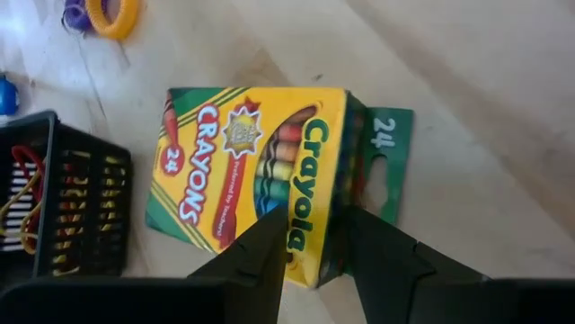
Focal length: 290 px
Query: To center the gripper on the black basket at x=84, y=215, go left or right?
Result: Left.
Query: For the box at x=256, y=151, what's the left/right correction for the gripper in centimeters?
Result: 2.3 centimeters left.
Query: The box at x=256, y=151: how far above or below the gripper axis, as the wrist camera sees it in centimeters?
Result: 2.1 centimeters up.
Query: In the direction the gripper is pointing, how far off is the black basket in centimeters?
Result: Approximately 4.5 centimeters.
Query: How far is the box at x=256, y=151 beyond where the jaws currently end, along the gripper axis in centimeters?
Result: Approximately 1.4 centimeters.
